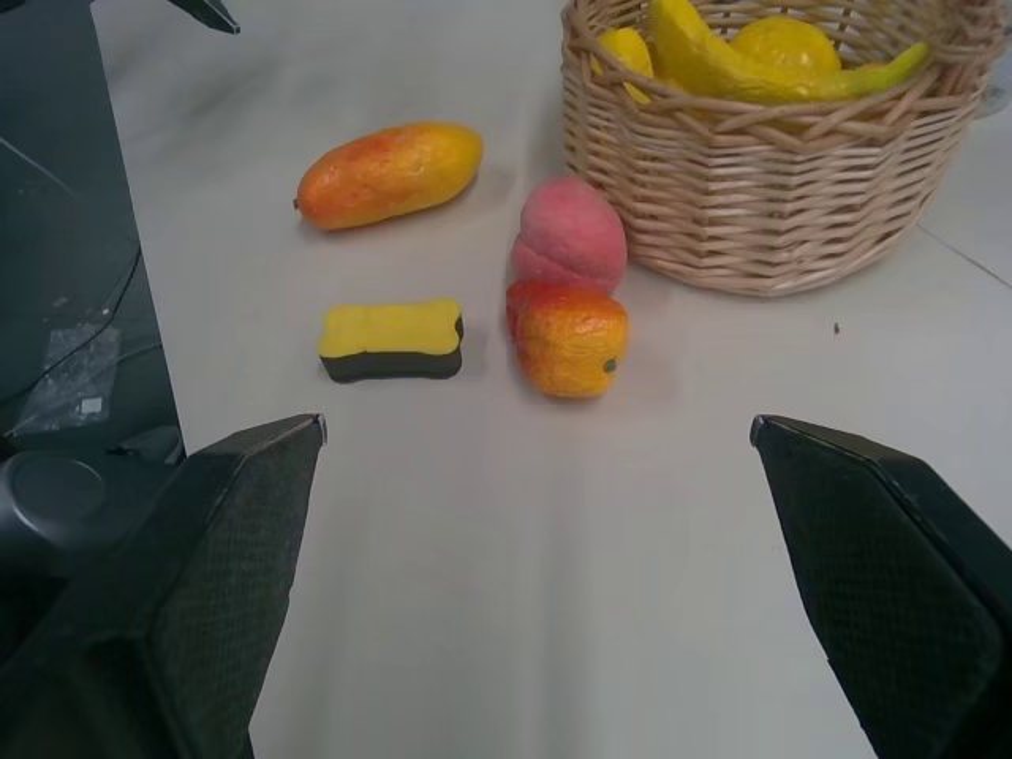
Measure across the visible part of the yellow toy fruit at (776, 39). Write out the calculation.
True size ≈ 6.0 cm
Opposite edges: (742, 28), (838, 60)
Size in pixels = √((838 − 742)² + (60 − 28)²) = 101 px
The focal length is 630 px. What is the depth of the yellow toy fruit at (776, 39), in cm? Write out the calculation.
Depth = focal length × true size / size in pixels = 630 × 6.0 / 101 = 37.4 cm
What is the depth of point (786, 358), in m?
0.29
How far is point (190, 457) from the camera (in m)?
0.07
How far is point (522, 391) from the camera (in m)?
0.30
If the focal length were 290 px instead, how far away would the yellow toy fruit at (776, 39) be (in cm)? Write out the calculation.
Depth = focal length × true size / size in pixels = 290 × 6.0 / 101 = 17.2 cm
